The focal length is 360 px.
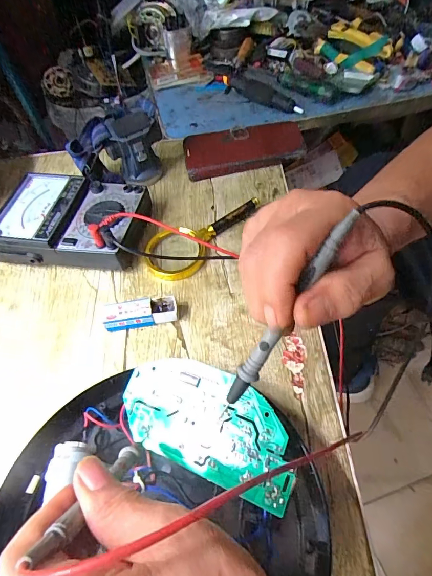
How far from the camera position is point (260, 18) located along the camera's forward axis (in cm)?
67.3

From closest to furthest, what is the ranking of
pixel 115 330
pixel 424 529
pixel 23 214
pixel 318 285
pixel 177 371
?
1. pixel 318 285
2. pixel 177 371
3. pixel 115 330
4. pixel 23 214
5. pixel 424 529

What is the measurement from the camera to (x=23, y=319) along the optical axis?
0.39 m

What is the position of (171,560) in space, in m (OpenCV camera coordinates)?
(-0.016, 0.097, 0.128)

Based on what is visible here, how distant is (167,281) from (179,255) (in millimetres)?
36

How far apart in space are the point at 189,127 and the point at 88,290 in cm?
32.6

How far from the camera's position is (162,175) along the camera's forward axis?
495 mm

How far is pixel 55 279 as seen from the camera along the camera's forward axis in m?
0.41

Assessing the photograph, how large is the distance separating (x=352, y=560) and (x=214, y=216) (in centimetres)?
35.4

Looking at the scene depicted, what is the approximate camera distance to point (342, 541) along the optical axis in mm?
257

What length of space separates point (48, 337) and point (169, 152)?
0.32 metres

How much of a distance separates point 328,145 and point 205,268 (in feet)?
1.62

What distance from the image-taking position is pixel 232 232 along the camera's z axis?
429 millimetres

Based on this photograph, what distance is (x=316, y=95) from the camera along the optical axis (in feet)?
1.95

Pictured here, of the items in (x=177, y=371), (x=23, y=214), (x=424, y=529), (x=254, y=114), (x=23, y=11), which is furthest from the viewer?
(x=23, y=11)

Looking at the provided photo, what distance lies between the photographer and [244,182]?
477 millimetres

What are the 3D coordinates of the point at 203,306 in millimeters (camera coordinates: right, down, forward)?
(-13, 19, 376)

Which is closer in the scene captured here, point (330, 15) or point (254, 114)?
point (254, 114)

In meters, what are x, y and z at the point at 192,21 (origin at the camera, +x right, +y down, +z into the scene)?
(-0.042, -0.470, 0.637)

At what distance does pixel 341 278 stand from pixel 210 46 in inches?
26.93

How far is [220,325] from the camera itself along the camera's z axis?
36.3 centimetres

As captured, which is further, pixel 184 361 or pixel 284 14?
pixel 284 14

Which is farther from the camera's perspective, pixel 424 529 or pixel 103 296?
pixel 424 529
